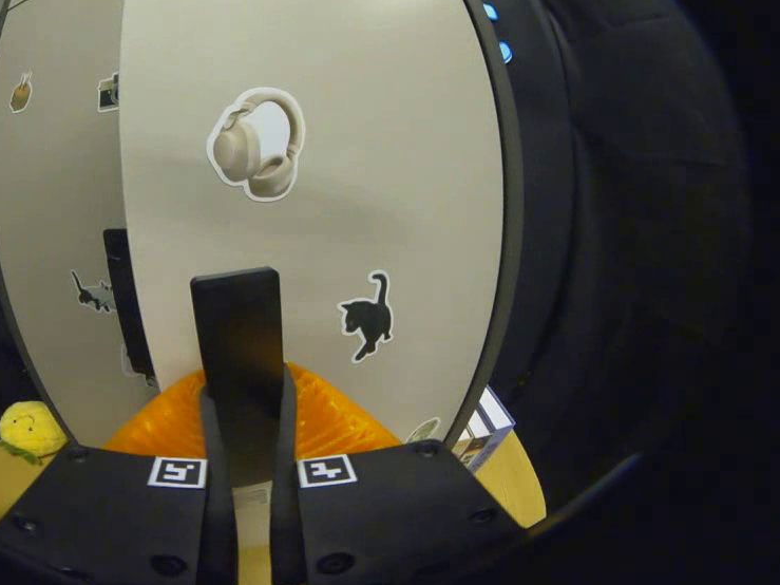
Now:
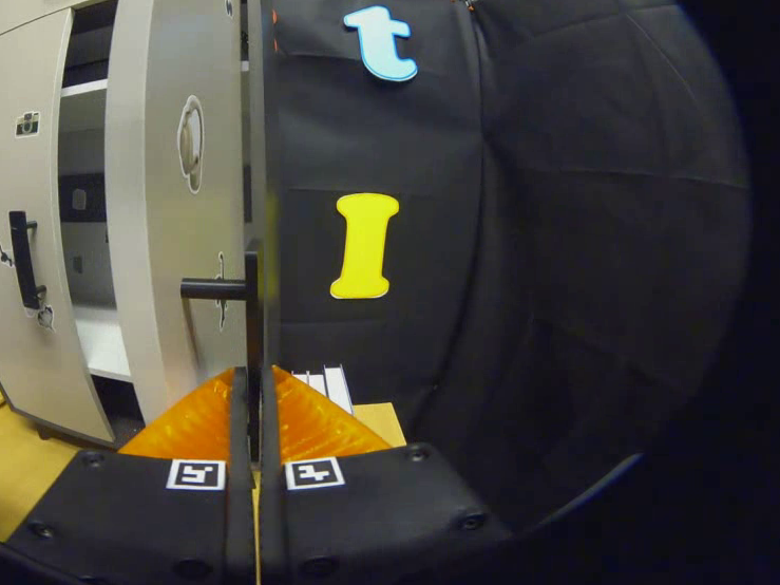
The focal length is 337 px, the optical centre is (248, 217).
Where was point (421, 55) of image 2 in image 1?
[509, 39]
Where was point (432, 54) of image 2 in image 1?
[516, 37]
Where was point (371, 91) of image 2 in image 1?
hidden
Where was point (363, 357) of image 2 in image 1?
hidden
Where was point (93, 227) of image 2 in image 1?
hidden
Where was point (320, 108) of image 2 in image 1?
hidden
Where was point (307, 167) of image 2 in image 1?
hidden
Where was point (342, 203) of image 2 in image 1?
hidden
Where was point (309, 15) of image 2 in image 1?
out of view
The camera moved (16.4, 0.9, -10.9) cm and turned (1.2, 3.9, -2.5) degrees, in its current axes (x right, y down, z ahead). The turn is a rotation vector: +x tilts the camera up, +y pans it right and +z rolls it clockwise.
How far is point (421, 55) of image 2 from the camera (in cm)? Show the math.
In image 1: (509, 39)
Lens distortion: too large to triangulate
Estimated depth ≈ 63.2 cm
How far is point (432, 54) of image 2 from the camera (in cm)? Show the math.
In image 1: (516, 37)
Lens distortion: too large to triangulate
Estimated depth ≈ 62.7 cm
